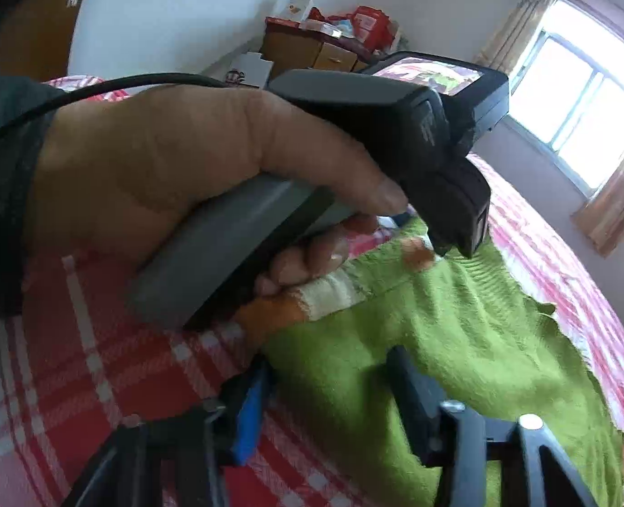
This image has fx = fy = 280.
Estimate the camera's range to the spot at pixel 372,111. Use inches. Just the number. 2.8
Which is the more distant of the spot at pixel 450,413 and the spot at pixel 436,351? spot at pixel 436,351
Checking: how far is the spot at pixel 237,408 from my camera right now in inches? Just the number. 2.9
